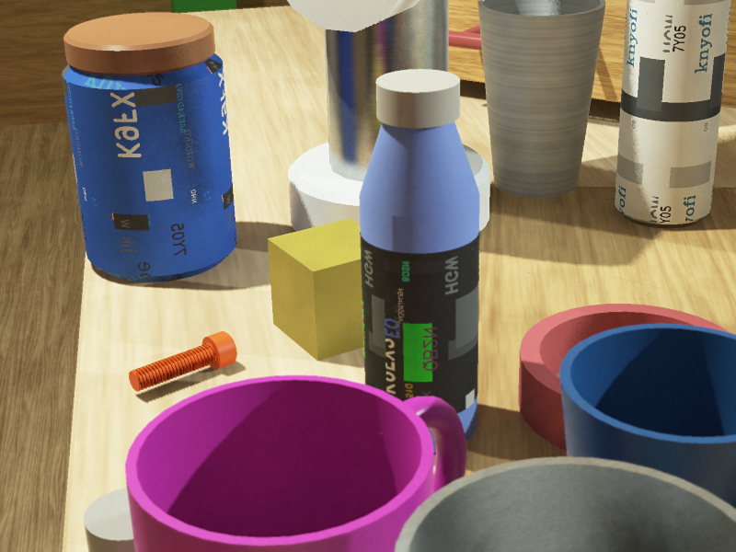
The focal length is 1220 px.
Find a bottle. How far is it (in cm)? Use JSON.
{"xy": [420, 247], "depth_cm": 43.8}
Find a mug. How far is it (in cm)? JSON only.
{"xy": [289, 467], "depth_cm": 37.9}
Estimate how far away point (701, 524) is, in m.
0.278
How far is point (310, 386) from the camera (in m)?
0.367
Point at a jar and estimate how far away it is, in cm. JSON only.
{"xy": [150, 144], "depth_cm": 59.6}
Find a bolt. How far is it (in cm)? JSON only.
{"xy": [187, 362], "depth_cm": 53.2}
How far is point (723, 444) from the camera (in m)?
0.317
